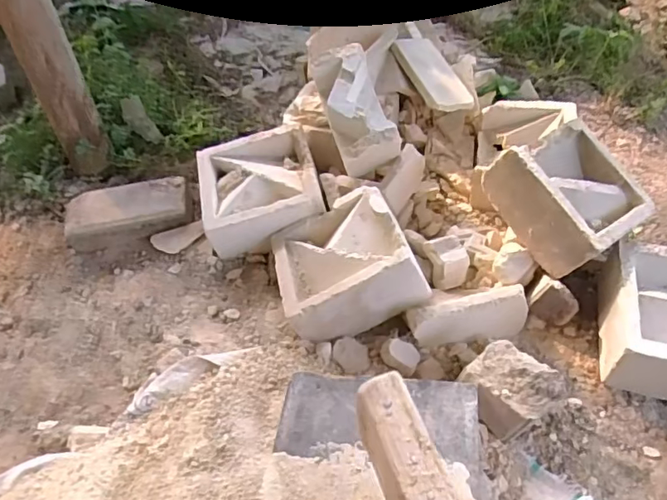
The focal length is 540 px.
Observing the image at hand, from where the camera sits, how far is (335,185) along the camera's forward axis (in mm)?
970

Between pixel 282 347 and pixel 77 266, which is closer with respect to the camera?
pixel 282 347

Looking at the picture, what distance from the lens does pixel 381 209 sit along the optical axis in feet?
2.737

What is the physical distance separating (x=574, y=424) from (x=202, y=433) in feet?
1.613

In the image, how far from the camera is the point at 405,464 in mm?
476

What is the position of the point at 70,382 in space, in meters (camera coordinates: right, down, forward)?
(-0.392, 0.199, 0.831)

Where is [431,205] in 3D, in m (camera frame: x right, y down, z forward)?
(0.190, -0.086, 1.037)

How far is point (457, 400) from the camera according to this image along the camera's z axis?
67.4cm

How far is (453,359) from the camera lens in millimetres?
779

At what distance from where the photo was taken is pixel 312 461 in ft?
2.108

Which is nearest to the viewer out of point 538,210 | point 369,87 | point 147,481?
point 147,481

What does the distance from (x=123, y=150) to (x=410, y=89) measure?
604mm

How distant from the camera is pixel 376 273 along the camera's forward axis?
754 millimetres

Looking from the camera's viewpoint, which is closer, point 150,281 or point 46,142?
point 150,281

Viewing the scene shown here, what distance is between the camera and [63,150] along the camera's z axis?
113.8cm

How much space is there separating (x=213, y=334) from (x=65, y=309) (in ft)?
0.897

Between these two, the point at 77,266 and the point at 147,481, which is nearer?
the point at 147,481

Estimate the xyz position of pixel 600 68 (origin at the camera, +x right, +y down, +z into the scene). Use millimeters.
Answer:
(623, -424, 1225)

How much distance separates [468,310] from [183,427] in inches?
16.33

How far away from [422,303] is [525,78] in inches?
28.48

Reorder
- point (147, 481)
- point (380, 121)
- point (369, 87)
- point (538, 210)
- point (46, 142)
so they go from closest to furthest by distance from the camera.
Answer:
point (147, 481)
point (538, 210)
point (380, 121)
point (369, 87)
point (46, 142)

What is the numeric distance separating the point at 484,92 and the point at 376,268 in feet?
1.993

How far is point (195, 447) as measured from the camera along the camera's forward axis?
2.219ft
